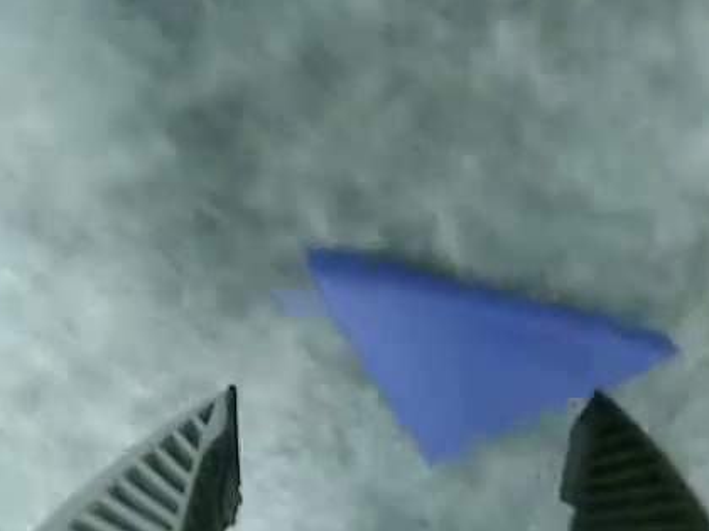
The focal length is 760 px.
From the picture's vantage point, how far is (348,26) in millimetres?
110

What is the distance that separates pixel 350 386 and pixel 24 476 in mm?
65

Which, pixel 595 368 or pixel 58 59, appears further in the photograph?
pixel 595 368

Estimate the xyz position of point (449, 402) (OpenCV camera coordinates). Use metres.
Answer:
(0.016, 0.023, 0.129)

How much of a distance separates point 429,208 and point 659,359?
0.155 ft

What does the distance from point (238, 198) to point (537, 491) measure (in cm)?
8.6

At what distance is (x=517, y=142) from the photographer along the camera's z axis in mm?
120

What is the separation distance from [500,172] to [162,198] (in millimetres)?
53

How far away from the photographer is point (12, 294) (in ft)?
0.405

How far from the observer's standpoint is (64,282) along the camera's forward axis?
0.123 metres

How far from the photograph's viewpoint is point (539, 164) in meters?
0.122

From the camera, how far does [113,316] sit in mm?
127

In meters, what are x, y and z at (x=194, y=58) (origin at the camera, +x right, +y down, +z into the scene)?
(-0.023, -0.029, 0.110)

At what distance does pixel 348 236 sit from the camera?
0.124 meters

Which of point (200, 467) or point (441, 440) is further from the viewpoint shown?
point (441, 440)

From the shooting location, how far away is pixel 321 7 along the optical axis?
0.356ft

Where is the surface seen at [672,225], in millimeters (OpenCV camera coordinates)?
(52, -6, 129)

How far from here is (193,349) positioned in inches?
5.16

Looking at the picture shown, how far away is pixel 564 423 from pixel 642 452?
40 millimetres

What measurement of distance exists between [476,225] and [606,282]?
1.04 inches
